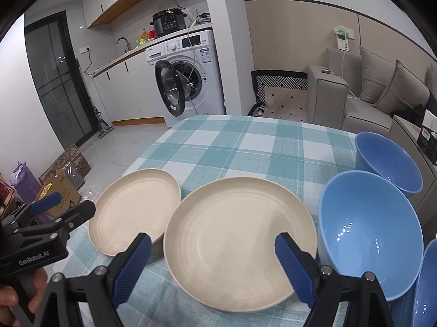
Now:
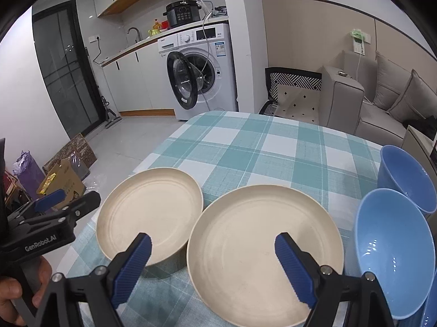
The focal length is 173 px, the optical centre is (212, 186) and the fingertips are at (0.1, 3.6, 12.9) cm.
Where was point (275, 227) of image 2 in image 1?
[250, 217]
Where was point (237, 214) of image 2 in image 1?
[212, 206]
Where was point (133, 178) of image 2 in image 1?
[120, 180]
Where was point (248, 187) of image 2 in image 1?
[221, 181]
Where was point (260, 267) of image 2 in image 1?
[234, 253]
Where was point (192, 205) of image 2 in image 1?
[172, 201]
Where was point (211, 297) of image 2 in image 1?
[188, 283]
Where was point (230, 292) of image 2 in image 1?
[206, 278]
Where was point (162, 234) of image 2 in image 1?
[145, 228]
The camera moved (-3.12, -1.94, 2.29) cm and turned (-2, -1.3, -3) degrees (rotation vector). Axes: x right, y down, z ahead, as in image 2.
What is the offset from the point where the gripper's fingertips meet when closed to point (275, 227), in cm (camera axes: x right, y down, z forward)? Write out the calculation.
Match in image 1: (250, 217)
Lens distortion: too large to triangulate
Depth ≈ 22.5 cm
Right of the camera ≈ 8.7 cm
Down from the camera ≈ 5.7 cm
Offset = (right, down, depth) − fingertips = (8.7, 5.7, 22.5) − (0.1, 3.6, 12.9) = (8.6, 2.1, 9.6) cm
Is that point where the fingertips would close? no
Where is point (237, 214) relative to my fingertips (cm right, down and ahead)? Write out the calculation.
Match in image 1: (212, 206)
Lens distortion: small
Corrected for the turn = (212, 206) rotated by (2, 1.3, 3) degrees = (215, 200)
Shift in x = 215 − 237 = -22 px
Pixels from centre = 215 − 212 = 3 px
Depth = (focal length × move right − pixels from centre × move ahead) / shift = (173 × (-3.12) − 3 × 2.29) / (-22) = (-539.76 − 6.87) / (-22) = -546.63 / (-22) = 24.8 cm
Right of the camera = (x − centre x) × depth / focal length = (237 − 212) × 24.8 / 173 = 3.6 cm
Down from the camera = (y − centre y) × depth / focal length = (214 − 186) × 24.8 / 173 = 4.0 cm
Offset = (right, down, depth) − fingertips = (3.6, 4.0, 24.8) − (0.1, 3.6, 12.9) = (3.5, 0.4, 11.9) cm
Is that point where the fingertips would close? no
